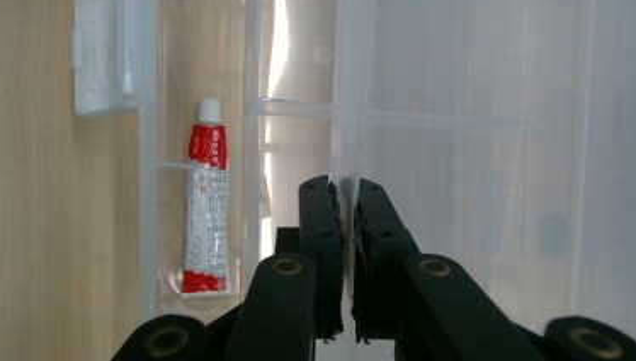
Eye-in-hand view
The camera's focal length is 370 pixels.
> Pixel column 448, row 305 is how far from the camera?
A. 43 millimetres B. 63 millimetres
B.
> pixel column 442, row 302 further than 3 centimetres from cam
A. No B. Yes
B.
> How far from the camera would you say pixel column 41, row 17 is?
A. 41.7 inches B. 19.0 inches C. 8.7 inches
C.
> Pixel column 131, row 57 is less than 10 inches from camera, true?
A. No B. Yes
B.
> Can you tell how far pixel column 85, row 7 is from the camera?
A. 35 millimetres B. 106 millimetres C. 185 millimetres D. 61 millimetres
C.
